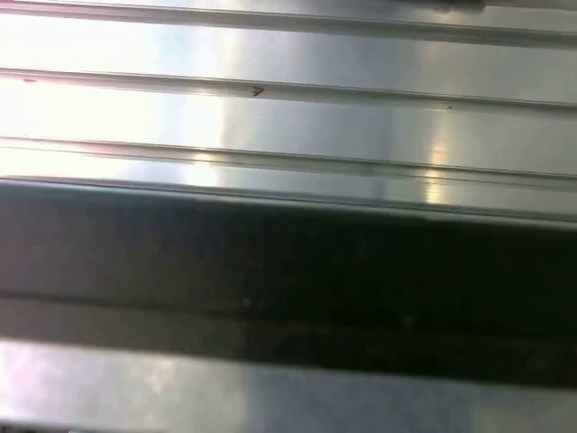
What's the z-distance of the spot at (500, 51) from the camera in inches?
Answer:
roughly 8.1 inches
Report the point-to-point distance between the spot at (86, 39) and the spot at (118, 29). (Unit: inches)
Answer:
roughly 0.8 inches
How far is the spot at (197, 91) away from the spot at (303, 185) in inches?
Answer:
roughly 3.3 inches
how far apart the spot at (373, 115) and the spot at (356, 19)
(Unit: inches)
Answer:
roughly 2.2 inches
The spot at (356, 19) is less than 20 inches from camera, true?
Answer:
yes
